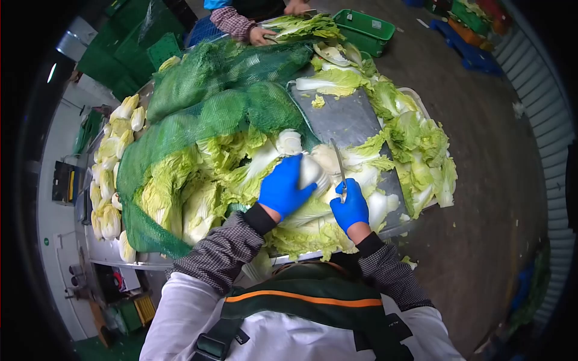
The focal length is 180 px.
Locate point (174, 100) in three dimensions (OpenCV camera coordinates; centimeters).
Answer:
(-44.3, -30.6, 48.1)

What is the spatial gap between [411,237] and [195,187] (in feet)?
4.373

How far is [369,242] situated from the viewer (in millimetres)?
353

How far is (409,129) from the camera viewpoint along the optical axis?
0.563 meters

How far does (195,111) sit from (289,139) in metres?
0.297

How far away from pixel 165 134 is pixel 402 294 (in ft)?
2.241

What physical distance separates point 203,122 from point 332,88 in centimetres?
42.9

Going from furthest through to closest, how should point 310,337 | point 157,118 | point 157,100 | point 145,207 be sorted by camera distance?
1. point 157,118
2. point 157,100
3. point 145,207
4. point 310,337

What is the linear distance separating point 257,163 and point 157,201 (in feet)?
1.061

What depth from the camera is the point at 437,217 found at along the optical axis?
3.500ft

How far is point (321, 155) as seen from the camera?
0.477m

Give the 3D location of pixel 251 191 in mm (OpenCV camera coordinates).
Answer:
(-132, 10, 488)

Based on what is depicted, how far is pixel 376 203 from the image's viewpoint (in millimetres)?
475

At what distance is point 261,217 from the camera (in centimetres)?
33.9

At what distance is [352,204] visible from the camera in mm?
366

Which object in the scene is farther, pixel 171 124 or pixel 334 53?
pixel 334 53

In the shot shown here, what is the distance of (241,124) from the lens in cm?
50.4

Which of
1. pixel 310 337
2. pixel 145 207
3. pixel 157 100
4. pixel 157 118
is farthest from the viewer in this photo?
pixel 157 118

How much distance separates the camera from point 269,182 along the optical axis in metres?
0.361

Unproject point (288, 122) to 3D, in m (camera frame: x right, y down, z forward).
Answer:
(-0.033, -0.176, 0.477)

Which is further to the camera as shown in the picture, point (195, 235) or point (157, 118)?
point (157, 118)

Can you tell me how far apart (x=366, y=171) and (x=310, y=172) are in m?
0.194

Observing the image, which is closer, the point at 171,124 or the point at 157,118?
the point at 171,124
